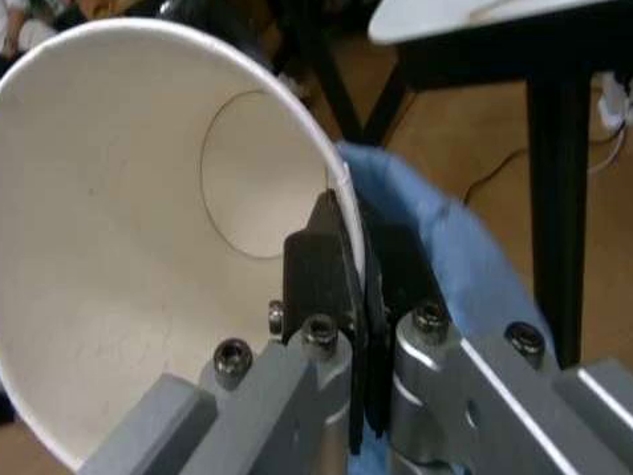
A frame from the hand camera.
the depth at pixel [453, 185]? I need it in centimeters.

130.8 centimetres

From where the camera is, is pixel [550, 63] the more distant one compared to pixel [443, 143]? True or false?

false

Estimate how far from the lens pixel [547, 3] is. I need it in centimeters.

23.6 centimetres

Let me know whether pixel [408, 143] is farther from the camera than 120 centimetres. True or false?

true

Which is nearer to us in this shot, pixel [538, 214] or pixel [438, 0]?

pixel [438, 0]

